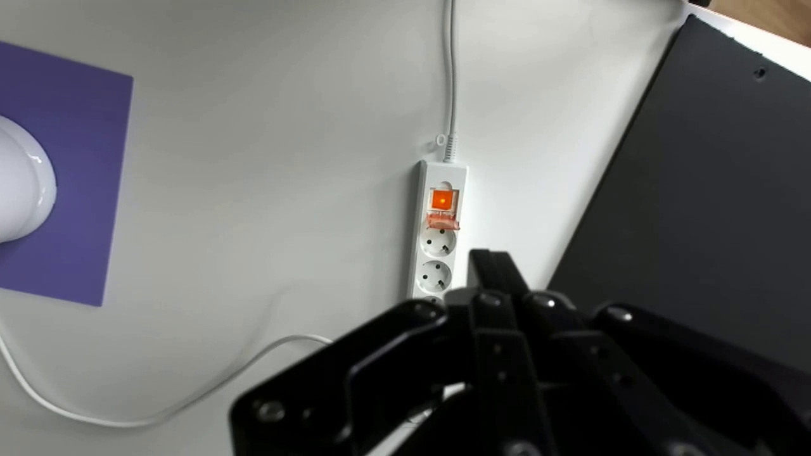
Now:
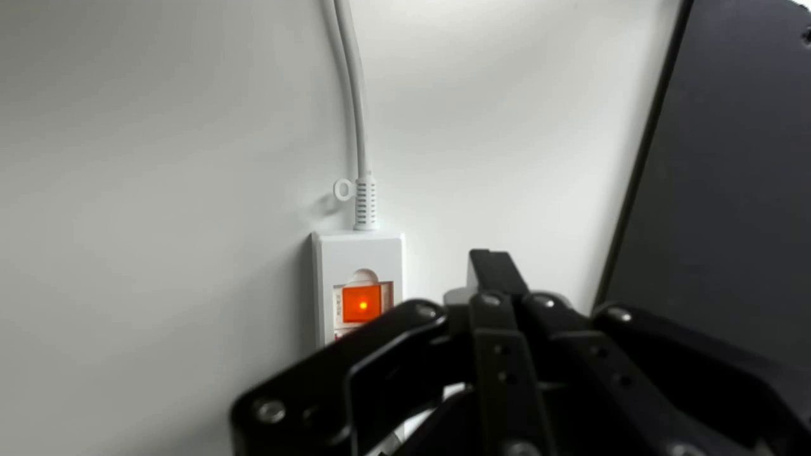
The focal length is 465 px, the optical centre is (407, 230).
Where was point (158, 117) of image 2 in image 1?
[355, 92]
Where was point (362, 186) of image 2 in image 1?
[451, 139]
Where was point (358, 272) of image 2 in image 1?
[442, 183]
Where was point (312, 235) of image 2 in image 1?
[421, 162]
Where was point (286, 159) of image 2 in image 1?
[413, 120]
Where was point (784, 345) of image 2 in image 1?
[707, 275]
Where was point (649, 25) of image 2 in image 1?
[641, 59]
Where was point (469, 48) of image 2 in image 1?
[521, 67]
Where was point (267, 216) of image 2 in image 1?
[399, 149]
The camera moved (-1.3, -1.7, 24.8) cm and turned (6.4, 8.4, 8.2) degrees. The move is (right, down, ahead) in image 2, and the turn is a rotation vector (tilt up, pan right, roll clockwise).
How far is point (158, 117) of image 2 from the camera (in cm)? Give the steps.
Match in image 1: (355, 92)
Lens distortion: small
Corrected for the turn = (355, 92) rotated by (-6.4, -8.4, -8.2) degrees = (271, 157)
Shift in x = 271 - 158 = 113 px
Pixels from centre = 271 - 407 = -136 px
Depth = (focal length · move right - pixels from centre · move ahead) / shift = (465 · (-1.3) - (-136) · 24.8) / 113 = (-604.5 - (-3372.8)) / 113 = 2768.3 / 113 = 24.5 cm
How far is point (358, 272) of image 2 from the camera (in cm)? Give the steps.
Match in image 1: (442, 183)
Lens distortion: small
Corrected for the turn = (442, 183) rotated by (-6.4, -8.4, -8.2) degrees = (371, 235)
Shift in y = 235 - 272 = -37 px
Pixels from centre = 235 - 230 = 5 px
Depth = (focal length · move down - pixels from centre · move ahead) / shift = (465 · (-1.7) - 5 · 24.8) / (-37) = (-790.5 - 124) / (-37) = -914.5 / (-37) = 24.7 cm
